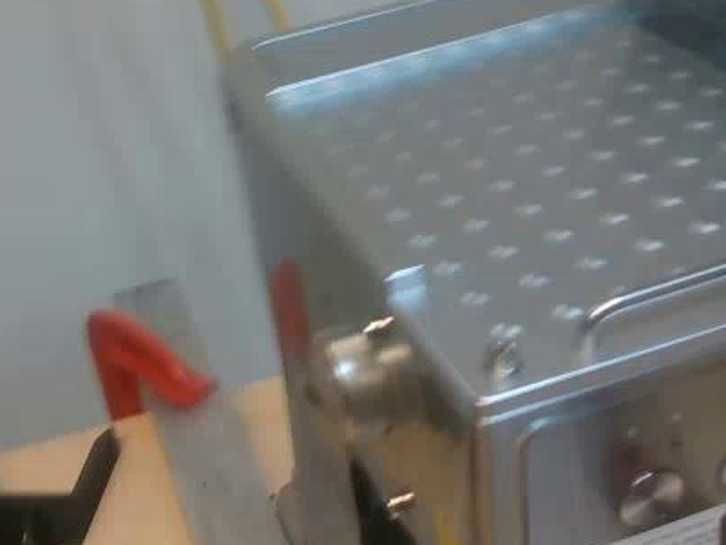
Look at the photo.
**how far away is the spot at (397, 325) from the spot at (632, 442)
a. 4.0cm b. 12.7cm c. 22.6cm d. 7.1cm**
d

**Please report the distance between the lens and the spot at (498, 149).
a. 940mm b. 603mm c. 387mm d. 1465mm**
c

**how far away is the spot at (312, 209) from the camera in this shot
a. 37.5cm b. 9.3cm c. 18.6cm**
a

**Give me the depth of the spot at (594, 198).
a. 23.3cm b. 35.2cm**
b

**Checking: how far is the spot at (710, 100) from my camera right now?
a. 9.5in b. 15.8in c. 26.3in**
b

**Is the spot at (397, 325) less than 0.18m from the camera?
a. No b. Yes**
a

